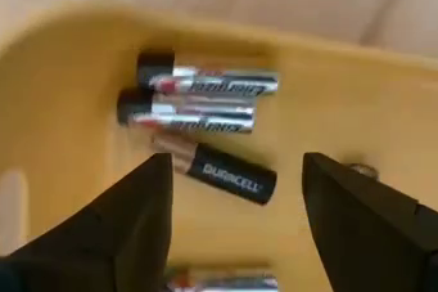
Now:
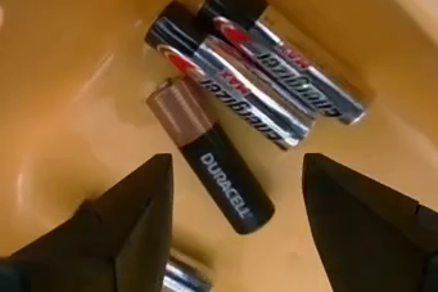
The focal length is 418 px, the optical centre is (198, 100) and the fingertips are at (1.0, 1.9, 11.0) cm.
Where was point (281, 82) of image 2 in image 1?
[215, 93]
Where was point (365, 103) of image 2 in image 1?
[273, 68]
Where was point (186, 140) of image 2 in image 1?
[188, 167]
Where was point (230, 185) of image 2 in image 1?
[234, 175]
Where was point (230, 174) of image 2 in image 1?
[229, 168]
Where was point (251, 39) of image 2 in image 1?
[178, 80]
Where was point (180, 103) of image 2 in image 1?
[169, 148]
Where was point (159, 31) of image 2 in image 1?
[123, 113]
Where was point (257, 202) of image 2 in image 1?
[261, 176]
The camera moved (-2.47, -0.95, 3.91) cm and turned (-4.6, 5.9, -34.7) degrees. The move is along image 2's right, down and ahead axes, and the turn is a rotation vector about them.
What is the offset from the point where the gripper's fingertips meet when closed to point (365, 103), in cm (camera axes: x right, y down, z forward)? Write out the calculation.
Same point in image 1: (273, 68)
Lens distortion: small
Without the rotation = (273, 68) rotated by (4.6, -5.9, 34.7) degrees = (247, 72)
Parallax in x = 247 - 365 = -118 px
Pixels from centre = 247 - 198 = 49 px
Depth = (focal length * move right - pixels from centre * move ahead) / parallax = (418 * (-2.47) - 49 * 3.91) / (-118) = (-1032.46 - 191.59) / (-118) = -1224.05 / (-118) = 10.4 cm
Right of the camera = (x - centre x) * depth / focal length = (365 - 198) * 10.4 / 418 = 4.2 cm
Down from the camera = (y - centre y) * depth / focal length = (103 - 100) * 10.4 / 418 = 0.1 cm
Offset = (right, down, depth) - fingertips = (4.2, 0.1, 10.4) - (1.0, 1.9, 11.0) = (3.2, -1.8, -0.6) cm
Would the fingertips close on that exact spot? no
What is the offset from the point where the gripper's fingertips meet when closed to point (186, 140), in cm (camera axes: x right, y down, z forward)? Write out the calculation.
Same point in image 1: (188, 167)
Lens distortion: small
Without the rotation = (188, 167) rotated by (4.6, -5.9, 34.7) degrees = (121, 105)
Parallax in x = 121 - 186 = -65 px
Pixels from centre = 121 - 198 = -77 px
Depth = (focal length * move right - pixels from centre * move ahead) / parallax = (418 * (-2.47) - (-77) * 3.91) / (-65) = (-1032.46 - (-301.07)) / (-65) = -731.39 / (-65) = 11.3 cm
Right of the camera = (x - centre x) * depth / focal length = (186 - 198) * 11.3 / 418 = -0.3 cm
Down from the camera = (y - centre y) * depth / focal length = (140 - 100) * 11.3 / 418 = 1.1 cm
Offset = (right, down, depth) - fingertips = (-0.3, 1.1, 11.3) - (1.0, 1.9, 11.0) = (-1.3, -0.8, 0.3) cm
Would the fingertips close on that exact spot? maybe
